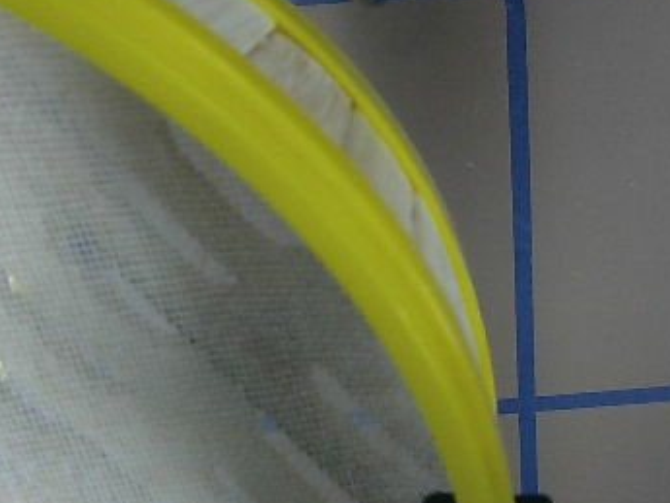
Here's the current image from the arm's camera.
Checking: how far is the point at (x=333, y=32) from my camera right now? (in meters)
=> 0.45
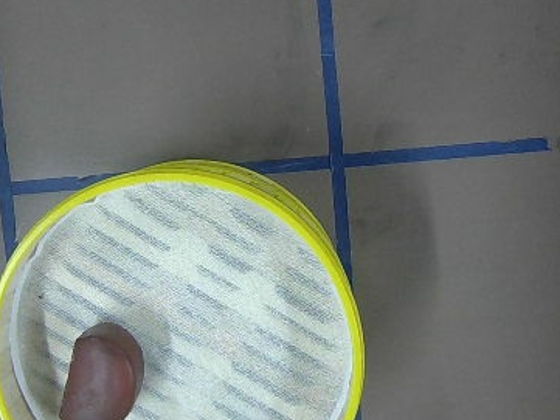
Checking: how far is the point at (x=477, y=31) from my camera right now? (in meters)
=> 0.51
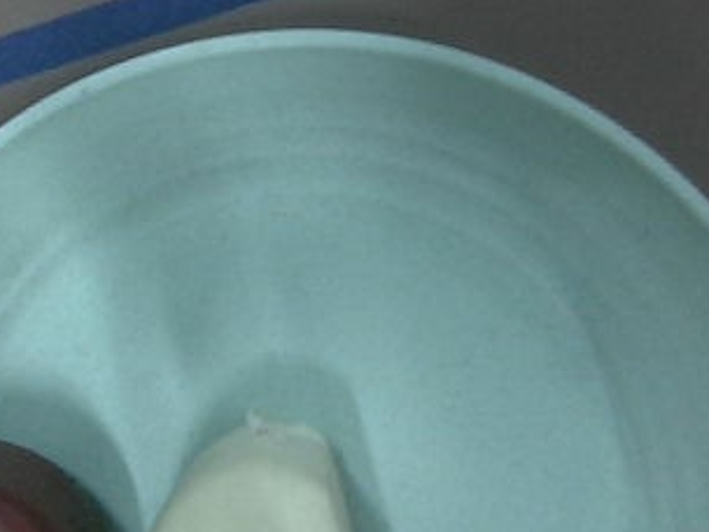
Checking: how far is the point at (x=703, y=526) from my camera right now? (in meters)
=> 0.22
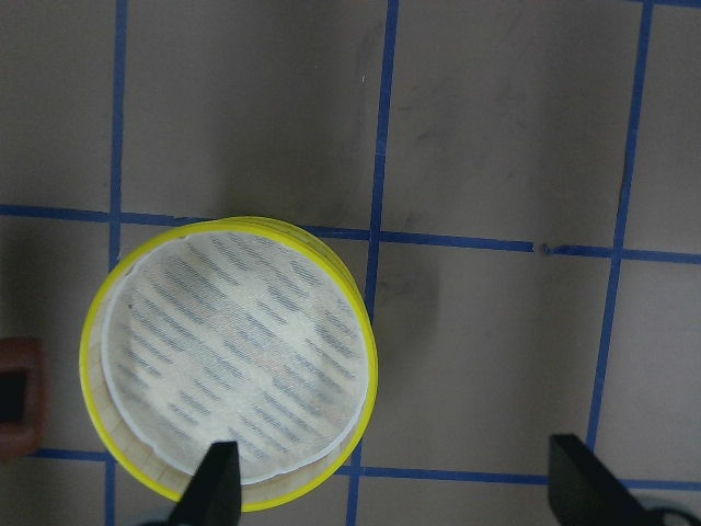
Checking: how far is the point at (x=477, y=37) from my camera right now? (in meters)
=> 0.46
